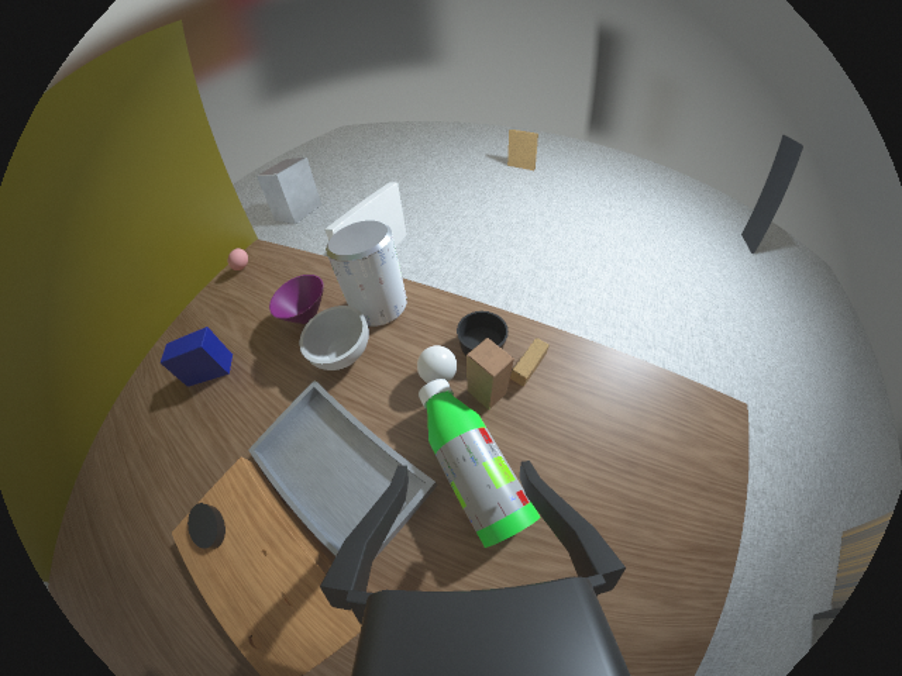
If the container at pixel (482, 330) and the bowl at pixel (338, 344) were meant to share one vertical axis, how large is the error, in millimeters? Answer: 164
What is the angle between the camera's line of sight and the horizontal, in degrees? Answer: 53
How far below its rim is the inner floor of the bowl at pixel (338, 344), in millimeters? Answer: 33
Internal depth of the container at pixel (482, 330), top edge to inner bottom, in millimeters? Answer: 22
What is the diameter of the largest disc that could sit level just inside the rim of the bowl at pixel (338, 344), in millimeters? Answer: 72
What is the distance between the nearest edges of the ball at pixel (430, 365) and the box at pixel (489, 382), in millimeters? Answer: 15
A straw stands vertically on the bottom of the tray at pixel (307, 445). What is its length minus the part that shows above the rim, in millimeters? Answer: 14
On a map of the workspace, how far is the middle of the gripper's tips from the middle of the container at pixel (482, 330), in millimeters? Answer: 160
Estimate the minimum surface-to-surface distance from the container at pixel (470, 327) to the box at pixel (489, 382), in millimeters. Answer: 14
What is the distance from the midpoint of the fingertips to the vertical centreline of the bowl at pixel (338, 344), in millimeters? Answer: 208
